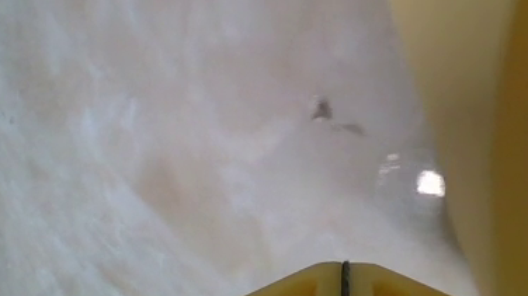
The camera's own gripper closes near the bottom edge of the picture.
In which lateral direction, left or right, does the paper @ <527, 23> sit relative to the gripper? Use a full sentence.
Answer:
Relative to the gripper, the paper @ <527, 23> is on the right.
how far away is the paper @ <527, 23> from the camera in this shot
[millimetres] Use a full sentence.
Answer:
The estimated depth of the paper @ <527, 23> from the camera is 80 mm.
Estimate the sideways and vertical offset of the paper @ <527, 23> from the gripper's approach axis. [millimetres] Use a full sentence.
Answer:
In the gripper's own frame, pointing the fingers straight at the paper @ <527, 23> calls for a shift of 26 mm to the right and 45 mm up.
